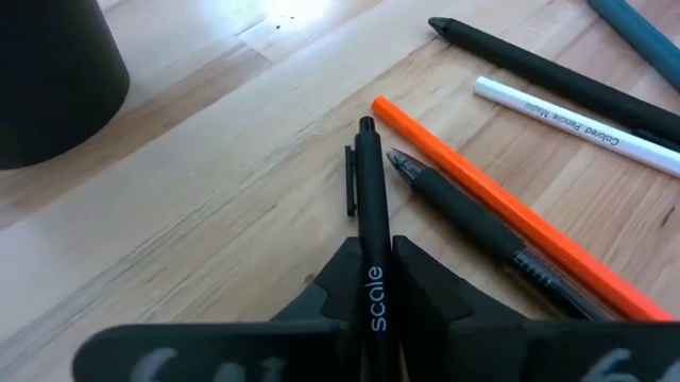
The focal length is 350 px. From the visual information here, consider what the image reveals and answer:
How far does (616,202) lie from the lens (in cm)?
11.1

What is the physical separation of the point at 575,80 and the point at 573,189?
0.047m

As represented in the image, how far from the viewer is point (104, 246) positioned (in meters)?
0.122

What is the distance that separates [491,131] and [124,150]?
150mm

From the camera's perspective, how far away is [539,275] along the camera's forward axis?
0.318 ft

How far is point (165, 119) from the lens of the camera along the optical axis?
0.152 meters

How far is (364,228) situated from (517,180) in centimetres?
5.8

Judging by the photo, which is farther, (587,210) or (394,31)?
(394,31)

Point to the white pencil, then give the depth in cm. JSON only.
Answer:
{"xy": [579, 124], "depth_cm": 12.5}

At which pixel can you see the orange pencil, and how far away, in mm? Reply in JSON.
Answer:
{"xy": [510, 218], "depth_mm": 109}

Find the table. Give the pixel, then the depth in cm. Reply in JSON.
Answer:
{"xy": [191, 202], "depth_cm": 12.8}

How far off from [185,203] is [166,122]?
0.046 m

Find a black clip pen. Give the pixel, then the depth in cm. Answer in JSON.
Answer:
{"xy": [368, 186], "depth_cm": 11.2}

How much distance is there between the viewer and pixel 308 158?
13.3cm

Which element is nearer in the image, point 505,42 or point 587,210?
point 587,210

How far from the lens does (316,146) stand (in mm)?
135

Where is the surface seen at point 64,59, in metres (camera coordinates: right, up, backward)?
(-0.107, 0.052, -0.131)

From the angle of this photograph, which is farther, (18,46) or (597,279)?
(18,46)

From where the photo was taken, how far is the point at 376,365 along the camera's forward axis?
87 millimetres

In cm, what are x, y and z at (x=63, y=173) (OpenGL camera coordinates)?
(-11.7, 0.9, -14.2)

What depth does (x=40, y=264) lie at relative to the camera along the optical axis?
0.121 metres
